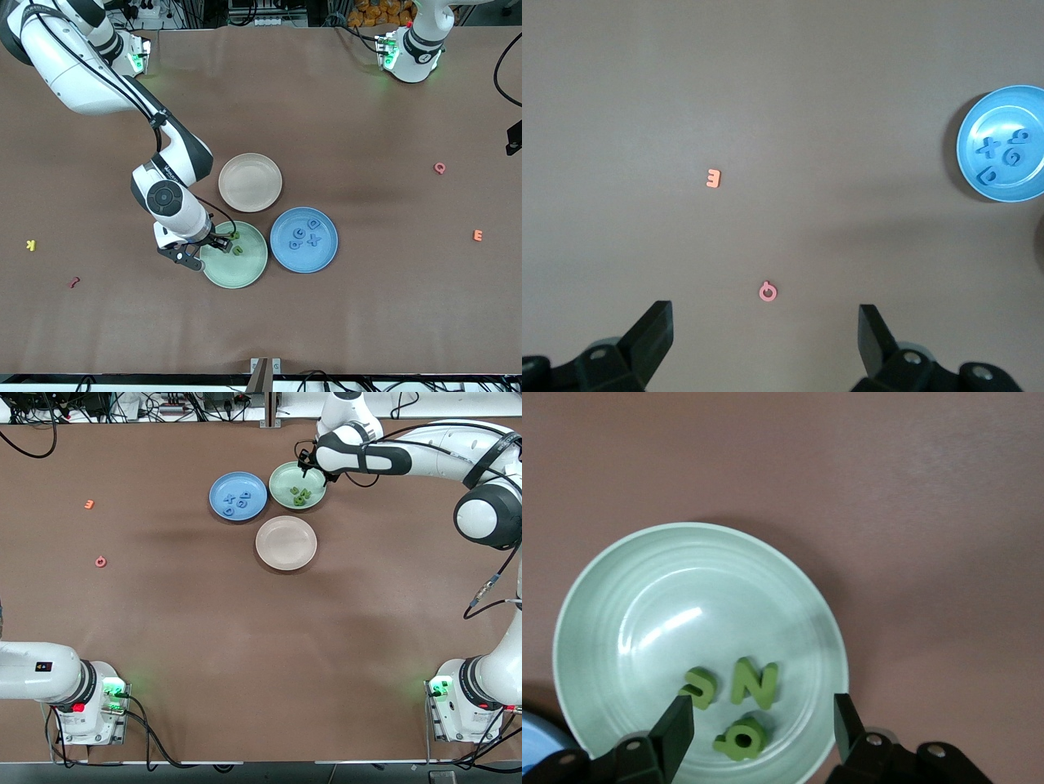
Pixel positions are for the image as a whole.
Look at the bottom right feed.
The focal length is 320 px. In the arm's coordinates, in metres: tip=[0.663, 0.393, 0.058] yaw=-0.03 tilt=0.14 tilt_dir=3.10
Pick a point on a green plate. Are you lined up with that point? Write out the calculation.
Green plate: at (644, 589)
Where the gripper would land: (779, 667)
Offset right in the picture ≈ -0.095 m
Offset up in the picture ≈ 0.054 m
Picture right, in the arm's axes = (cos(yaw), sin(yaw)) = (cos(-0.03), sin(-0.03)) = (1.000, -0.030)
Picture up, in the arm's axes = (-sin(yaw), cos(yaw)) = (0.030, 1.000)
Move = offset right × picture right + offset up × picture up = -0.095 × (1.000, -0.030) + 0.054 × (0.030, 1.000) = (-0.093, 0.057) m
Target = tip + move = (0.663, 0.393) + (-0.093, 0.057) = (0.570, 0.450) m
Distance to move = √((-0.093)² + 0.057²) = 0.109 m
Lined up (within 0.02 m)? 0.109 ≥ 0.02, so no
